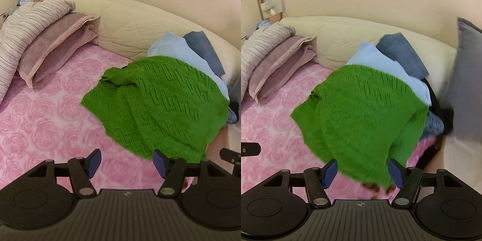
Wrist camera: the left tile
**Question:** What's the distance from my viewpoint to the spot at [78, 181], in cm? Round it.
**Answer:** The depth is 7 centimetres.

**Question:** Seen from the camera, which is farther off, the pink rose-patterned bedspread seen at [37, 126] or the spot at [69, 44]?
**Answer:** The spot at [69, 44] is further.

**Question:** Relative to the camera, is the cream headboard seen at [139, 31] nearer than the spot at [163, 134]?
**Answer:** No

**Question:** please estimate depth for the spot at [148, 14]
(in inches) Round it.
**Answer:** The depth is 18 inches.

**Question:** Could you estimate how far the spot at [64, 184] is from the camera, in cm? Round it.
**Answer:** 37 centimetres, roughly.

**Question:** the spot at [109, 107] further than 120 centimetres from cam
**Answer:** No

